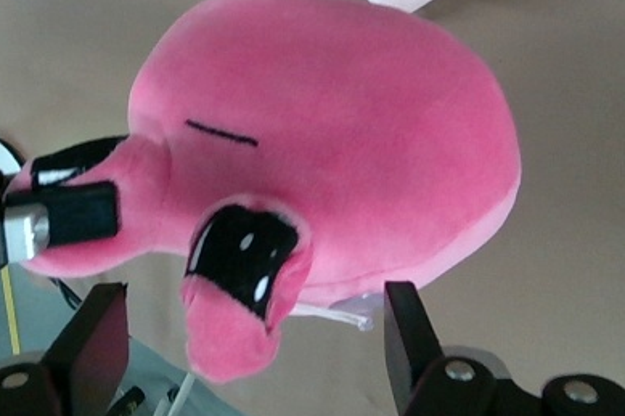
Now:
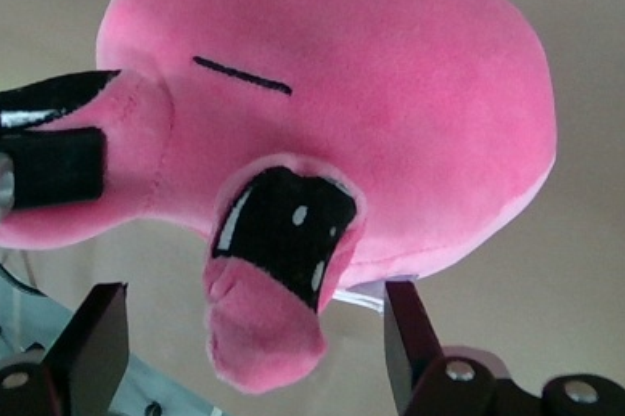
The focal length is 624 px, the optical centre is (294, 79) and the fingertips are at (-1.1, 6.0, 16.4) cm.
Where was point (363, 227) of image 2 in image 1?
[312, 250]
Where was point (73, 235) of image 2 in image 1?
[97, 265]
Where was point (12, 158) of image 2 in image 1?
[46, 207]
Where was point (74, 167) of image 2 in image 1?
[94, 212]
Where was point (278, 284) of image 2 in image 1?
[225, 293]
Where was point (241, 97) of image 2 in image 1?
[220, 150]
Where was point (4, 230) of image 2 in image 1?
[42, 261]
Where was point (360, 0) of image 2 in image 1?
[315, 65]
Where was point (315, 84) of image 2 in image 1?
[275, 137]
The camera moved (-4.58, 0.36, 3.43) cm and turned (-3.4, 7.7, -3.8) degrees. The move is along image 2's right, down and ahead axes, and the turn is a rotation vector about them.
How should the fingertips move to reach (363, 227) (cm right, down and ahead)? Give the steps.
Match in image 1: (312, 250)
Lens distortion: small
Without the rotation = (312, 250) rotated by (3.4, -7.7, 3.8) degrees = (218, 210)
Disparity in x = 218 - 363 = -145 px
Pixels from centre = 218 - 294 = -76 px
Depth = (focal length * move right - pixels from centre * move ahead) / disparity = (624 * (-4.58) - (-76) * 3.43) / (-145) = (-2857.92 - (-260.68)) / (-145) = -2597.24 / (-145) = 17.9 cm
Right of the camera = (x - centre x) * depth / focal length = (363 - 294) * 17.9 / 624 = 2.0 cm
Down from the camera = (y - centre y) * depth / focal length = (227 - 79) * 17.9 / 624 = 4.2 cm
Offset = (right, down, depth) - fingertips = (2.0, 4.2, 17.9) - (-1.1, 6.0, 16.4) = (3.1, -1.8, 1.5) cm
Would closing now pinch that exact spot? no
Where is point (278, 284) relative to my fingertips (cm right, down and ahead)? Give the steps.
Match in image 1: (225, 293)
Lens distortion: small
Without the rotation = (225, 293) rotated by (3.4, -7.7, 3.8) degrees = (127, 249)
Disparity in x = 127 - 278 = -151 px
Pixels from centre = 127 - 294 = -167 px
Depth = (focal length * move right - pixels from centre * move ahead) / disparity = (624 * (-4.58) - (-167) * 3.43) / (-151) = (-2857.92 - (-572.81)) / (-151) = -2285.11 / (-151) = 15.1 cm
Right of the camera = (x - centre x) * depth / focal length = (278 - 294) * 15.1 / 624 = -0.4 cm
Down from the camera = (y - centre y) * depth / focal length = (284 - 79) * 15.1 / 624 = 5.0 cm
Offset = (right, down, depth) - fingertips = (-0.4, 5.0, 15.1) - (-1.1, 6.0, 16.4) = (0.7, -1.0, -1.3) cm
Would closing now pinch that exact spot? maybe
